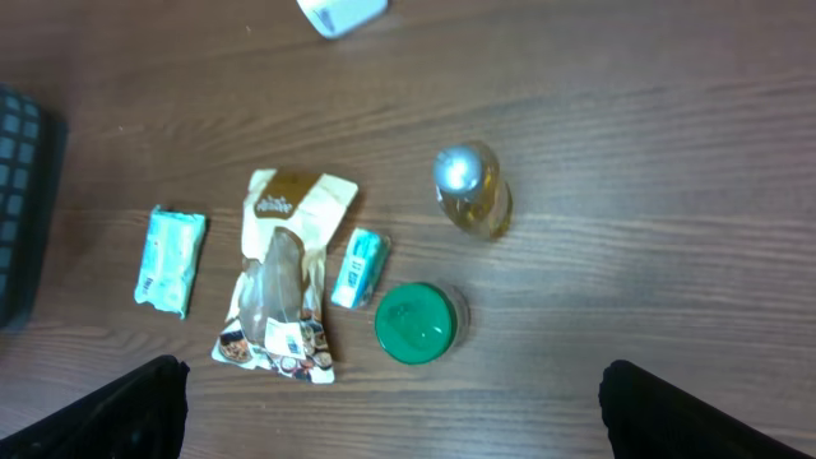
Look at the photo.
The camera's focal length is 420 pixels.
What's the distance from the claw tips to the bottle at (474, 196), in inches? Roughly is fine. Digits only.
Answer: 8
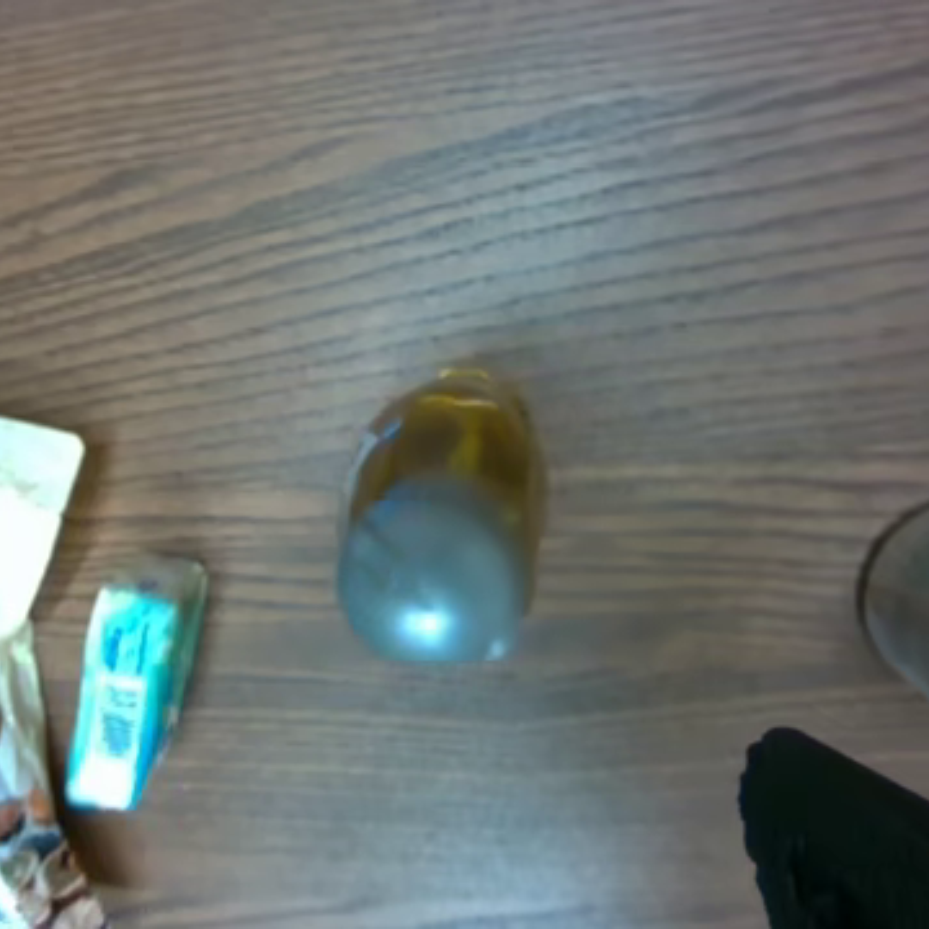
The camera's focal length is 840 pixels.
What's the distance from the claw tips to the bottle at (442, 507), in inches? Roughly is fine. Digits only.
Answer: 2
